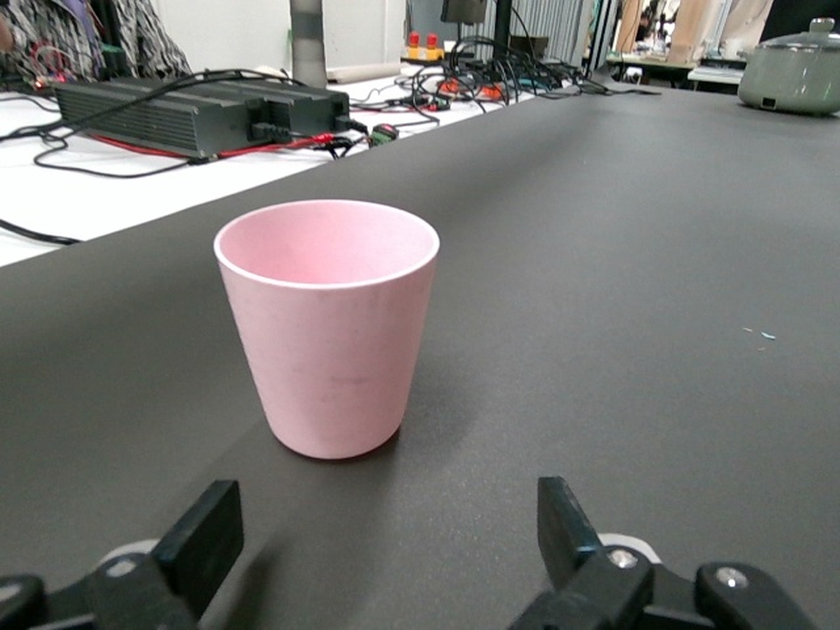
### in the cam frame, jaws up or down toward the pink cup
up

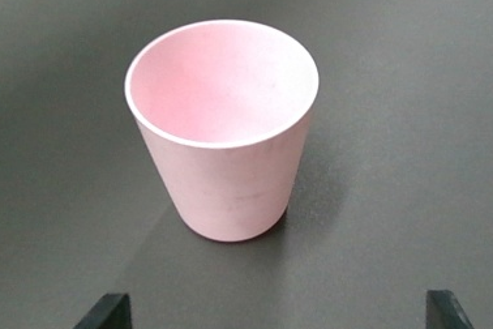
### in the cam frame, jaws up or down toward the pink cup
up

